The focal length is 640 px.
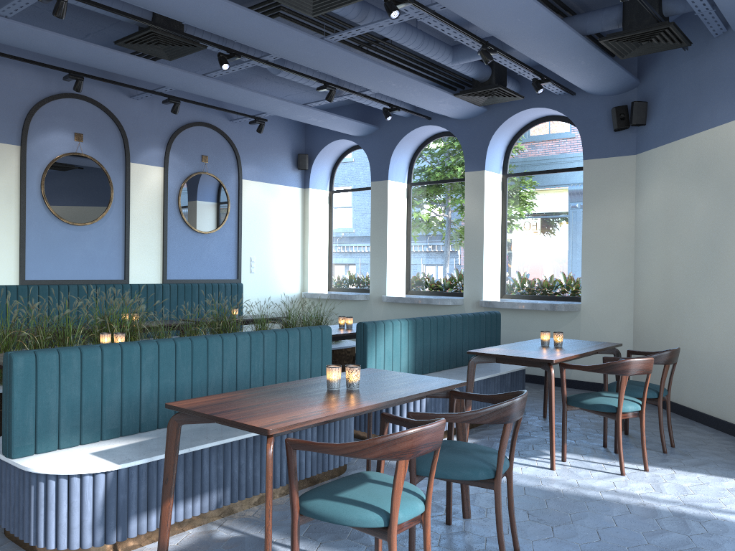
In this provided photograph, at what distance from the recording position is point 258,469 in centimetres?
360

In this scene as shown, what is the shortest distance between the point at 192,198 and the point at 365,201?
2793 millimetres

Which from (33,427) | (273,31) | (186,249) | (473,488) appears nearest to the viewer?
(33,427)

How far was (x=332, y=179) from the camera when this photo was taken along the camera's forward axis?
10.6m

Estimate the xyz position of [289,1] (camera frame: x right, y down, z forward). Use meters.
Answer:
(-0.59, -2.07, 4.81)

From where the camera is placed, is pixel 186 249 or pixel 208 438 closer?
pixel 208 438

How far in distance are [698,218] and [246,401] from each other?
4844 mm

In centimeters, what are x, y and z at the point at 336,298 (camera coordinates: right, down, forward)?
(-46, 35, 951)

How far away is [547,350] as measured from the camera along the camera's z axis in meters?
4.95

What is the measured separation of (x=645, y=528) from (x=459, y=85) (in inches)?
246

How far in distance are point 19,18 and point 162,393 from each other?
199 inches

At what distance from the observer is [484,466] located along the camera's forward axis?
293cm

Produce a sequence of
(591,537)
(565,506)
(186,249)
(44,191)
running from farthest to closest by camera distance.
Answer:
(186,249)
(44,191)
(565,506)
(591,537)

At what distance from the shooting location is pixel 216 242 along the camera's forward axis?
9042 millimetres

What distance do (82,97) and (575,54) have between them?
5521mm

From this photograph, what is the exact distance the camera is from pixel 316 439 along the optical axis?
3956 millimetres

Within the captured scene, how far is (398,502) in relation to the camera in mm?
2329

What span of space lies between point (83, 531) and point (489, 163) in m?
6.70

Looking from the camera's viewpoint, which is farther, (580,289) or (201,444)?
(580,289)

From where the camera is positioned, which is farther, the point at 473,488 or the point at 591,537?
the point at 473,488

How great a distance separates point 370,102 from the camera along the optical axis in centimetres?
830

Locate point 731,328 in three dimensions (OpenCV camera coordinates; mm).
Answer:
(3108, 450, 5430)

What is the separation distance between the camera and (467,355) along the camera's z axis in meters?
6.15
